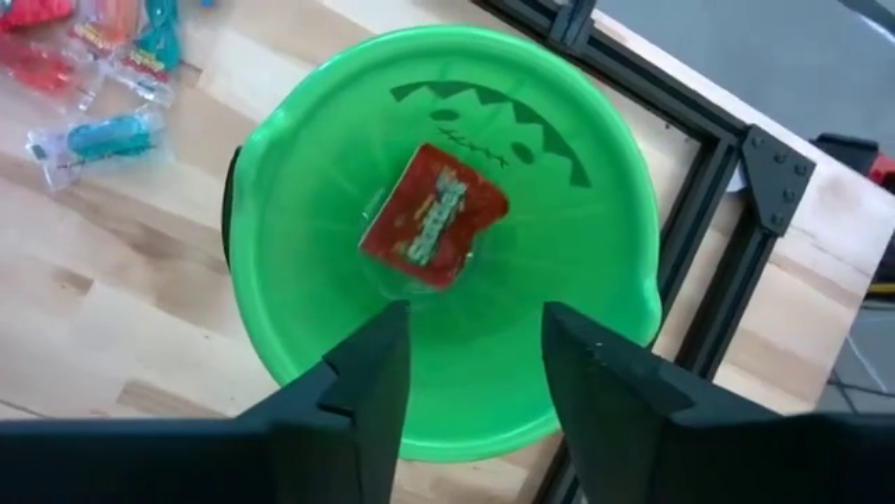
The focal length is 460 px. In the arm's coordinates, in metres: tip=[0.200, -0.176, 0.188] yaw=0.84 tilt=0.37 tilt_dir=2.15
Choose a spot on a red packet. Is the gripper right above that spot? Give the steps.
Red packet: pixel (445, 203)
Going straight down, the gripper lands at: (432, 278)
Offset right in the picture ≈ 0.008 m
Offset up in the picture ≈ 0.048 m
Picture right, in the arm's axes = (cos(yaw), sin(yaw)) = (cos(0.84), sin(0.84)) = (0.667, 0.745)
Picture up, in the arm's axes = (-sin(yaw), cos(yaw)) = (-0.745, 0.667)
Move = offset right × picture right + offset up × picture up = 0.008 × (0.667, 0.745) + 0.048 × (-0.745, 0.667) = (-0.030, 0.038) m
Target = tip + move = (0.200, -0.176) + (-0.030, 0.038) = (0.170, -0.138) m
Length of the move = √((-0.030)² + 0.038²) = 0.048 m
Lined up (within 0.02 m)? 0.048 ≥ 0.02, so no
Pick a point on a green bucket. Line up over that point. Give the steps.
Green bucket: pixel (462, 88)
Going straight down, the gripper lands at: (432, 278)
Offset right in the picture ≈ 0.007 m
Offset up in the picture ≈ 0.091 m
Picture right, in the arm's axes = (cos(yaw), sin(yaw)) = (cos(0.84), sin(0.84)) = (0.667, 0.745)
Picture up, in the arm's axes = (-sin(yaw), cos(yaw)) = (-0.745, 0.667)
Move = offset right × picture right + offset up × picture up = 0.007 × (0.667, 0.745) + 0.091 × (-0.745, 0.667) = (-0.063, 0.066) m
Target = tip + move = (0.200, -0.176) + (-0.063, 0.066) = (0.137, -0.110) m
Length of the move = √((-0.063)² + 0.066²) = 0.091 m
Lined up already (within 0.02 m)? 0.091 ≥ 0.02, so no
